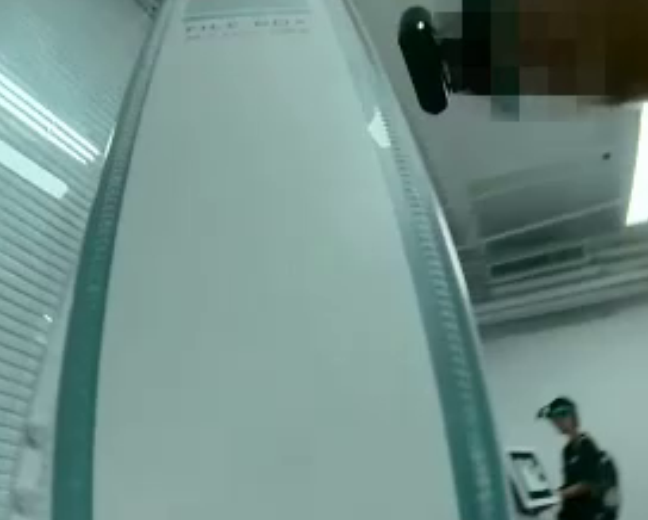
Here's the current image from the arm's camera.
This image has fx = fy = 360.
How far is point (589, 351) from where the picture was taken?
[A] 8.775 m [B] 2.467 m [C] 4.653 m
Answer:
[B] 2.467 m
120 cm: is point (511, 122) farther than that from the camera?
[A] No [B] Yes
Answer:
[B] Yes
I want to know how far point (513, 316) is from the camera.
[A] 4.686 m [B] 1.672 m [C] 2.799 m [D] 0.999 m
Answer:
[C] 2.799 m
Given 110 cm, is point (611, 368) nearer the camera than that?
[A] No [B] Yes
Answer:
[A] No
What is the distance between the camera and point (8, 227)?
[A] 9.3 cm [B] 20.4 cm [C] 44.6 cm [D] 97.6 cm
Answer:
[C] 44.6 cm
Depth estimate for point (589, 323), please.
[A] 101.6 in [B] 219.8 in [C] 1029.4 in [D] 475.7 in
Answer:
[A] 101.6 in
